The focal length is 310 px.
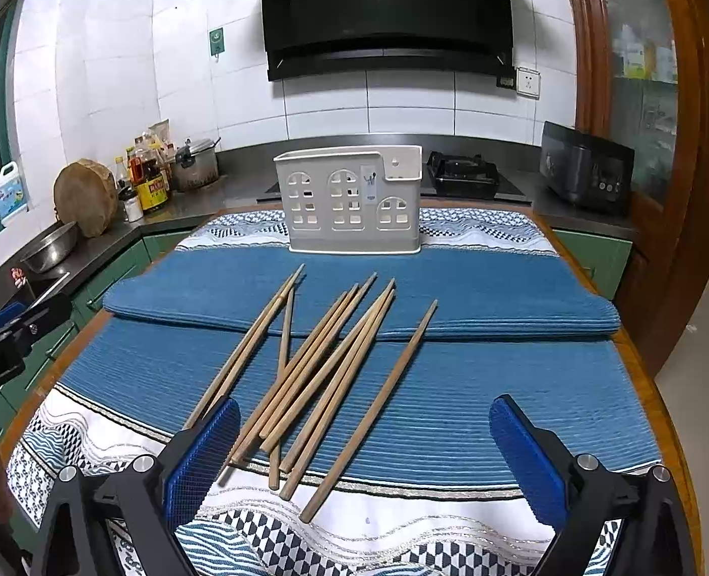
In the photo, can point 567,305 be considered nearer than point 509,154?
Yes

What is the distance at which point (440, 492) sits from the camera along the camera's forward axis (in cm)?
16.7

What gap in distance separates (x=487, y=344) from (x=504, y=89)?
1.12m

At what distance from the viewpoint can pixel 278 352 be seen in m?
0.29

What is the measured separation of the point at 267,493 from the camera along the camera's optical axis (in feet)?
0.57

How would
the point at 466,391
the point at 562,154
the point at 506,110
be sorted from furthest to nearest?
the point at 506,110, the point at 562,154, the point at 466,391

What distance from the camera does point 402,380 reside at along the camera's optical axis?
10.03 inches

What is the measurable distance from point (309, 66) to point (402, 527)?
1.27 meters

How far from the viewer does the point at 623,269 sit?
0.67m

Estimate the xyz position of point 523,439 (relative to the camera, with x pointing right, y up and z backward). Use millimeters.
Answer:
(51, -44, -74)

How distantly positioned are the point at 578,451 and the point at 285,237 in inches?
19.37

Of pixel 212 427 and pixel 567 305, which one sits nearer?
pixel 212 427

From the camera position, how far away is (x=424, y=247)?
440 mm

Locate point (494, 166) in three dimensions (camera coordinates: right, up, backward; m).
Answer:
(0.423, 0.379, -0.830)

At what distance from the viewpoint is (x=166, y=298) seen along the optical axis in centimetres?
37.1

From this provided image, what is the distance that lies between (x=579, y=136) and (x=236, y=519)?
984 mm

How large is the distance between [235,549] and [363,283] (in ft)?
1.00

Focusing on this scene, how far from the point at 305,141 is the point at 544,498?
4.196 feet

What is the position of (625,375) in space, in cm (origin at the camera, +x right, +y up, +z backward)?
(27.3, -8.2, -21.4)

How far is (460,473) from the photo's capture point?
0.577 ft

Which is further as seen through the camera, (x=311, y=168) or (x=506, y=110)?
(x=506, y=110)

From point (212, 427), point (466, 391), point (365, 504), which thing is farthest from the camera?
point (466, 391)

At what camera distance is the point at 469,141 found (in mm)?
1037
